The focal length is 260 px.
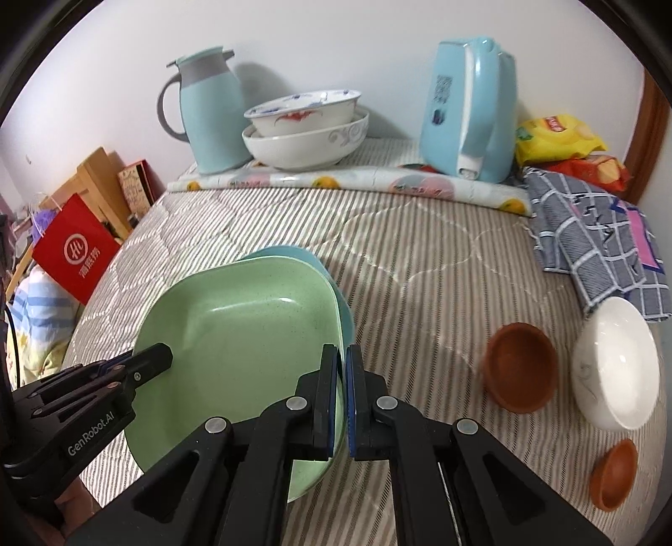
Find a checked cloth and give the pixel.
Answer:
(588, 235)

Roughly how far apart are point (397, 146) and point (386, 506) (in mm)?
481

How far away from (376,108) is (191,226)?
0.373 m

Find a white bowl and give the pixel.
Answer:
(615, 370)

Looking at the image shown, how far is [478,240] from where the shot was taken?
25.8 cm

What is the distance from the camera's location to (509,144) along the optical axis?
0.258 m

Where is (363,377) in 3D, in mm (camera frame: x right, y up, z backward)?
(8, -34, -93)

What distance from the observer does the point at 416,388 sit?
0.596 ft

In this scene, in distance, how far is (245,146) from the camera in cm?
39.4

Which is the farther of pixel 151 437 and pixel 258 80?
pixel 258 80

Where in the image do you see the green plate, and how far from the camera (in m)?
(235, 336), 0.166 m

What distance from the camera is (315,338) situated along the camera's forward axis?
6.35 inches

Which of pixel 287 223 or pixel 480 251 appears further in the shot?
pixel 287 223

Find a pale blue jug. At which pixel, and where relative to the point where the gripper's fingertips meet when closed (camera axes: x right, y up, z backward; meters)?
[210,114], offset (-0.219, 0.323, -0.186)

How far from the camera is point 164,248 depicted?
1.032ft

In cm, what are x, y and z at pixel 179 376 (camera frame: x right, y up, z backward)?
(-11.5, -6.3, -14.7)

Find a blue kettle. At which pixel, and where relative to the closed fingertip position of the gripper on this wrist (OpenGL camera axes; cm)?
(471, 114), offset (13.1, 21.3, -6.7)

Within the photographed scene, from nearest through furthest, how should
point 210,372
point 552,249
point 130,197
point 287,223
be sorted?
1. point 210,372
2. point 552,249
3. point 287,223
4. point 130,197

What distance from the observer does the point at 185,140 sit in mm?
352

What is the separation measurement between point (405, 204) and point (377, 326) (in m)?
0.169

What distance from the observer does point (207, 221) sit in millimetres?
329

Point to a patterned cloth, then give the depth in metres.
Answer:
(336, 181), 0.313 metres

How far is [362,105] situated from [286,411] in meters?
0.485
